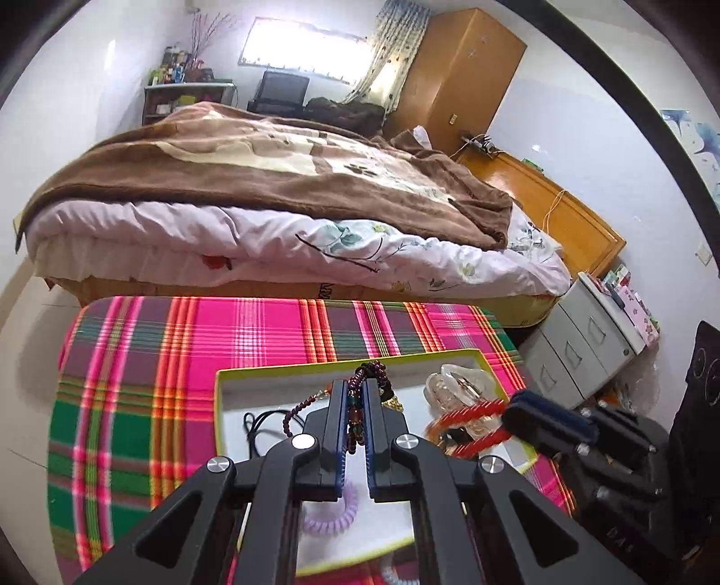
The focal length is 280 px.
**Question:** The spot at pixel (275, 114) vs the spot at pixel (350, 353): how much deeper into the scene is the first?
**Answer:** 158.4 cm

**Question:** I want to know how far the spot at pixel (244, 227) is from the camera.
**Answer:** 47.7 cm

**Question:** Work out whether the spot at pixel (231, 437) or the spot at pixel (580, 317) is the more distant one.
**Answer:** The spot at pixel (580, 317)

